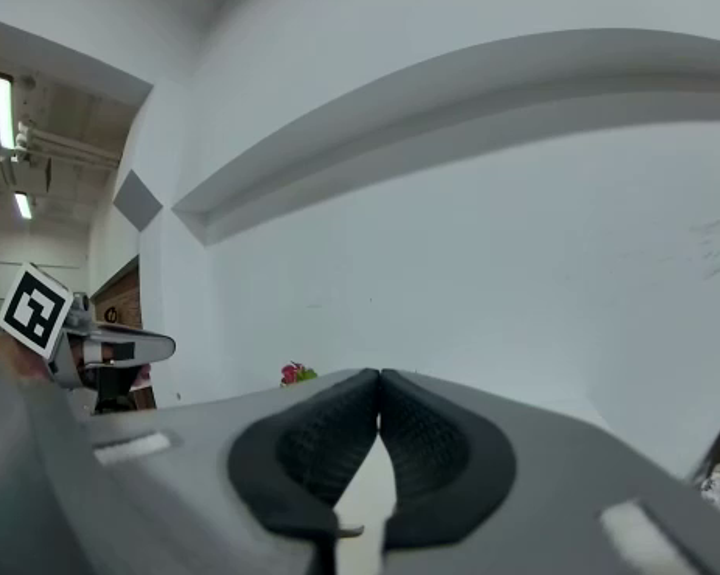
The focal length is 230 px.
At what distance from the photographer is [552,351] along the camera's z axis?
1.311 feet

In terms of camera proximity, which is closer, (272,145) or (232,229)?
(272,145)

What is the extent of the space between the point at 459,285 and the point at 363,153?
16.79 inches

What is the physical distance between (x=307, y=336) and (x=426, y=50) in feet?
2.50

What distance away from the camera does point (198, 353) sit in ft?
2.93

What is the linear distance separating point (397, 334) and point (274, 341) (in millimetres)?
420

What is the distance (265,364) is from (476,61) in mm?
1024

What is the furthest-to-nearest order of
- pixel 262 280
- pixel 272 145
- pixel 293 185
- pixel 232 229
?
pixel 232 229 → pixel 262 280 → pixel 293 185 → pixel 272 145

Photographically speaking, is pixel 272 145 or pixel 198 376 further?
pixel 198 376

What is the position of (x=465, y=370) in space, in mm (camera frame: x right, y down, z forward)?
(231, 191, 488)

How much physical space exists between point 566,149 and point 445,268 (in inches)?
15.39

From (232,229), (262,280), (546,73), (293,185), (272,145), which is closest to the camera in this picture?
(546,73)

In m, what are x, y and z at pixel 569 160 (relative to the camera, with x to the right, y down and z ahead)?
(0.452, -0.260, 0.345)

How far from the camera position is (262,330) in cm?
78.0

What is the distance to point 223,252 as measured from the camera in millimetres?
875

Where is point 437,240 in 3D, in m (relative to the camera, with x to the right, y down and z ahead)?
(0.174, -0.104, 0.499)

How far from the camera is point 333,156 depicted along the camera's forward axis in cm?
61.3

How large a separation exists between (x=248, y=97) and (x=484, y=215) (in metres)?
0.77

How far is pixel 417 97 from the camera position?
1.387 feet

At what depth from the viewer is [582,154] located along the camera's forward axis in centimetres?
32.9

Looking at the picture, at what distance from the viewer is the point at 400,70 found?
34.2 cm

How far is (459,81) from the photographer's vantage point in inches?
14.51

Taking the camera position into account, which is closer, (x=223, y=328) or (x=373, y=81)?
(x=373, y=81)
